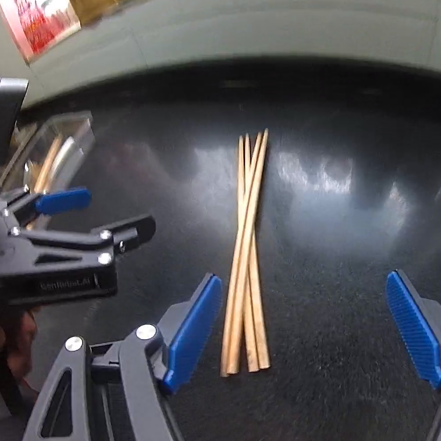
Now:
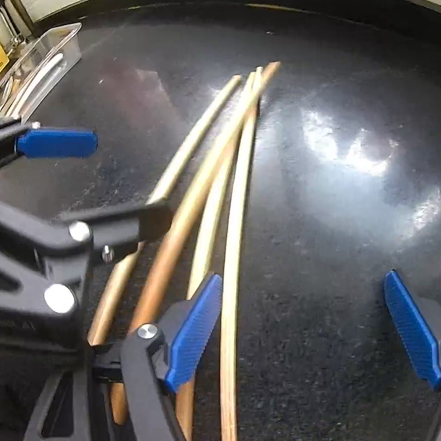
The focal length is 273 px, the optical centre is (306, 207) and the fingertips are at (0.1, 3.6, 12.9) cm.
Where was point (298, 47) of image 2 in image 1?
[268, 109]
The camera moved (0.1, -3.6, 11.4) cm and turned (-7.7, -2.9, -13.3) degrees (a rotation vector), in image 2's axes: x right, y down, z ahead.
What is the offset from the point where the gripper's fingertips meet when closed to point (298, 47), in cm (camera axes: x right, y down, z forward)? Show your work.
Match in image 1: (268, 109)
Lens distortion: too large to triangulate
Estimated depth ≈ 19.4 cm
Right of the camera ≈ -0.6 cm
Down from the camera ≈ -12.9 cm
From the fingertips = (right, down, depth) − fingertips = (-0.6, -12.9, 19.4) − (0.1, 3.6, 12.9) = (-0.7, -16.5, 6.5) cm
Between the fingers? no
